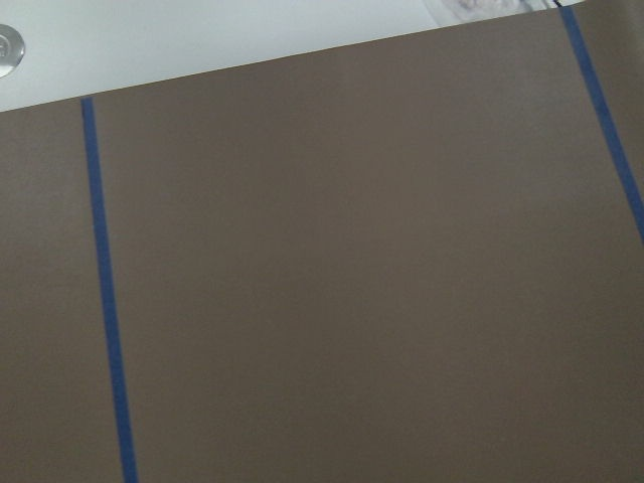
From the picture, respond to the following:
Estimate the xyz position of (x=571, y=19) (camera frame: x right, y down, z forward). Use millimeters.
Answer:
(203, -182, 378)

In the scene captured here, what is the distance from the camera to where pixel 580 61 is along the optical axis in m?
0.371

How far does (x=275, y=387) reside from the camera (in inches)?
13.15

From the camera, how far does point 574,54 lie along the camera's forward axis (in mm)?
373

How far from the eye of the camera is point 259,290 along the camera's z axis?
1.139 ft

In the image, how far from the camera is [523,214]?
0.351 m

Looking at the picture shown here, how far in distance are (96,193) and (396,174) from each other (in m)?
0.235

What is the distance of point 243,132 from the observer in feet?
1.218

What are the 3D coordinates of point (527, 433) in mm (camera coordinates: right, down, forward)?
(142, 131, 323)

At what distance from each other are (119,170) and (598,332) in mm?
379

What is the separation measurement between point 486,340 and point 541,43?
9.52 inches

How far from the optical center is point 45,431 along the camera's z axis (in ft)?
1.095

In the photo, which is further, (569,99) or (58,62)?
(58,62)

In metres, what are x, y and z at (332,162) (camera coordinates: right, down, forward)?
(0.008, -0.063, 0.364)

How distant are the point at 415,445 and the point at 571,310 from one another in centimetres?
14.8

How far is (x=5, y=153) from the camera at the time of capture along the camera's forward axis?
37.4 centimetres

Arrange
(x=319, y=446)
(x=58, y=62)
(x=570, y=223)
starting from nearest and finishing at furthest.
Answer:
(x=319, y=446), (x=570, y=223), (x=58, y=62)

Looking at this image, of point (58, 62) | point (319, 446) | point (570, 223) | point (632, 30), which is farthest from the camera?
point (58, 62)

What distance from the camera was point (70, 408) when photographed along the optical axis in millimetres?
336

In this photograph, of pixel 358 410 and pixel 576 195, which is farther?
pixel 576 195

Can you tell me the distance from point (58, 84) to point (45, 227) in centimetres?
20.5

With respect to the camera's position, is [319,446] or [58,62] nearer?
[319,446]

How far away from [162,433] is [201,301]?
9.6 centimetres
